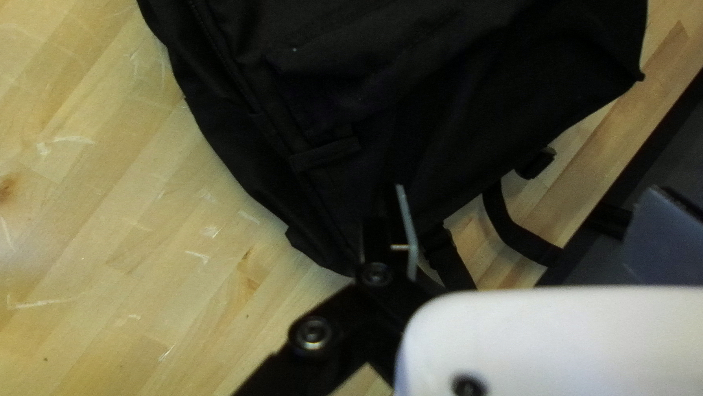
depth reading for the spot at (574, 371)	7 cm
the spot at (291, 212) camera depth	31 cm
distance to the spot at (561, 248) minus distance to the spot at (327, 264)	10 cm
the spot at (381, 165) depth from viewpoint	28 cm
